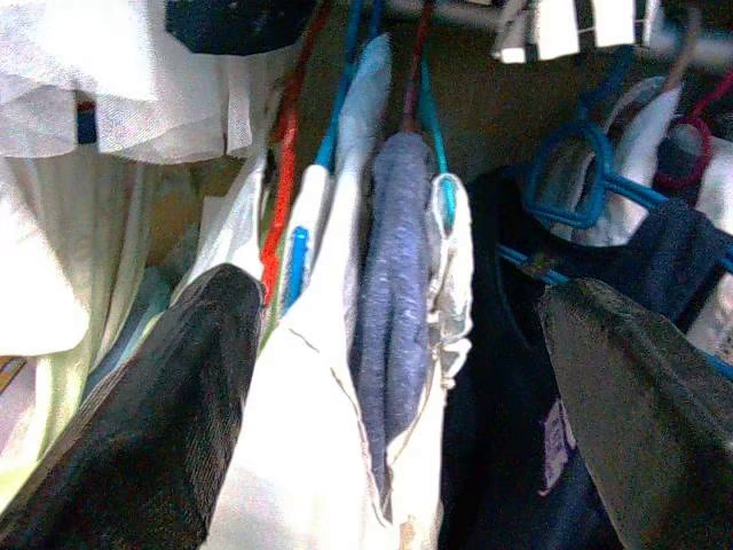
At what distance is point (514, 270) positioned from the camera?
37.3 cm

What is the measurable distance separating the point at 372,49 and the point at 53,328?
1.005 ft

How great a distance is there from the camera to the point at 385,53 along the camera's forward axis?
0.297 m

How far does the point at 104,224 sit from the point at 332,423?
33.3 centimetres

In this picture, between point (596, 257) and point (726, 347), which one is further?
point (596, 257)

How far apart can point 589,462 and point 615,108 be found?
12.10 inches

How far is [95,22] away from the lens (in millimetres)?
193

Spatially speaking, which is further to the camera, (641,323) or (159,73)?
(159,73)

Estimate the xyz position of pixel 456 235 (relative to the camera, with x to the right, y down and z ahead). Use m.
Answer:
(0.043, -0.017, 0.218)

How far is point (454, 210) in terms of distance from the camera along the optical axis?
215 millimetres

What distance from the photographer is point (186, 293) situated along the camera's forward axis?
0.082m

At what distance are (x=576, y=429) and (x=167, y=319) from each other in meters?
0.078

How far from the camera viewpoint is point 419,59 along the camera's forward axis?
29.3 cm

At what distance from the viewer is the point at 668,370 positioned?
6.4 cm

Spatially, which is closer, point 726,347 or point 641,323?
point 641,323

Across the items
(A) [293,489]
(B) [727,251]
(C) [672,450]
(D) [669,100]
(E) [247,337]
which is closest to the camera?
(C) [672,450]

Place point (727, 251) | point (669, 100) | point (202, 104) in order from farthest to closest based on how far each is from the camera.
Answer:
point (669, 100), point (202, 104), point (727, 251)

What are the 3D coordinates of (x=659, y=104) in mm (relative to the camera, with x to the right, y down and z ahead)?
(183, -104, 288)

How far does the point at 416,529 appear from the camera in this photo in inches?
10.84

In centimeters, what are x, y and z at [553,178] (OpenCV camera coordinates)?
(14.3, -7.1, 35.1)

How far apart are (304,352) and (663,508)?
0.410ft

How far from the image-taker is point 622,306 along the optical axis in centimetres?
7.9

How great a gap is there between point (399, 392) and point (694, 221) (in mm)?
166
